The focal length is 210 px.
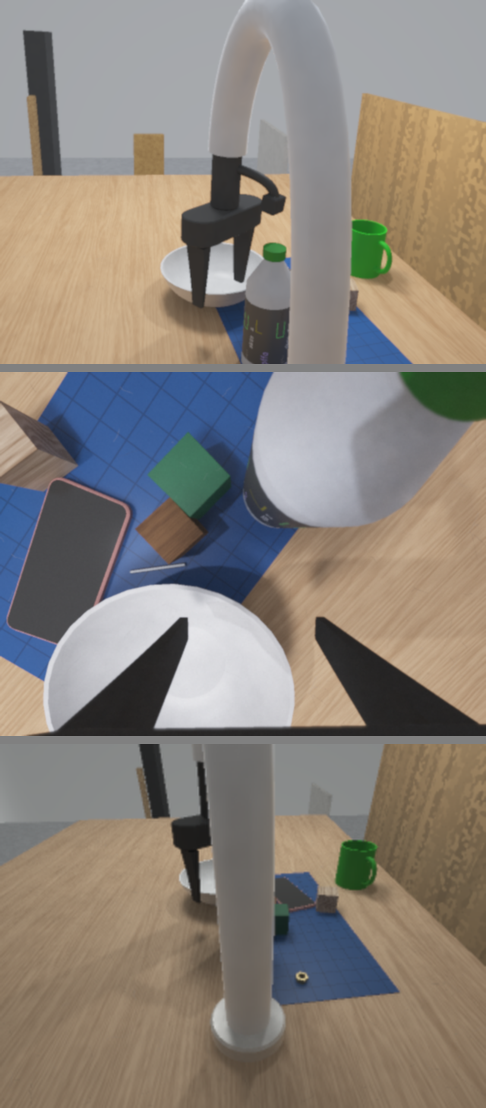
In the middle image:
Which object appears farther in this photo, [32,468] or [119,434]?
[119,434]

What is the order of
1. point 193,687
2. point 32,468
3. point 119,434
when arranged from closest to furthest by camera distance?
1. point 32,468
2. point 119,434
3. point 193,687

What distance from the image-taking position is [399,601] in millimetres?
209

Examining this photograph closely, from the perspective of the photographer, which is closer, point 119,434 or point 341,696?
point 119,434

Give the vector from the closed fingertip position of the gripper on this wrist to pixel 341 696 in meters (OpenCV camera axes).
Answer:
(0.096, 0.095, 0.066)

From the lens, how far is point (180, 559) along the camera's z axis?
194 millimetres

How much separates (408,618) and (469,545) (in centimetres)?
9.1

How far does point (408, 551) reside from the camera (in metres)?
0.203

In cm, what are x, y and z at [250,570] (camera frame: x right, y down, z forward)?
(0.7, 1.5, 19.8)

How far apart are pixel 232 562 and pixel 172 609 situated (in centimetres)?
6.8

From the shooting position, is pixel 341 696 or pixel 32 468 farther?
pixel 341 696

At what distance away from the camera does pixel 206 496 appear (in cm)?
14.8

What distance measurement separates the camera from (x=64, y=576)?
0.183 metres

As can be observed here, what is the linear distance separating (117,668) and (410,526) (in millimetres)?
302

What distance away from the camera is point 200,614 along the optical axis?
19.3 cm

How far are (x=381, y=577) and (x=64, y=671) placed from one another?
0.920 feet

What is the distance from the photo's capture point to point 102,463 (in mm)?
181

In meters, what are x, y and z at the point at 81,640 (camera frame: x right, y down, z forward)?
(-0.122, 0.066, 0.159)

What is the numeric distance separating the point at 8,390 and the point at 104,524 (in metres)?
0.132

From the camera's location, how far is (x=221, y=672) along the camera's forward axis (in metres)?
0.204

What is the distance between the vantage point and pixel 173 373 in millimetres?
175

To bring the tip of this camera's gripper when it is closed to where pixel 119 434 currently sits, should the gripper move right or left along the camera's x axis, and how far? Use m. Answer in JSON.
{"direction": "left", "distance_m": 0.112}

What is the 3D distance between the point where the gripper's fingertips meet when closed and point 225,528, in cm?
8.9

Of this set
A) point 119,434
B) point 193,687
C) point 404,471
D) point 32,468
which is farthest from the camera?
point 193,687

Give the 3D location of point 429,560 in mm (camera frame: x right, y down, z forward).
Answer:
(182, 6, 205)

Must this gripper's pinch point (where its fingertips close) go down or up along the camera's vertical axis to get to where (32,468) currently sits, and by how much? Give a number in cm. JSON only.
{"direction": "up", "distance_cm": 11.6}

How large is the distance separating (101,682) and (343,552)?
0.246 meters
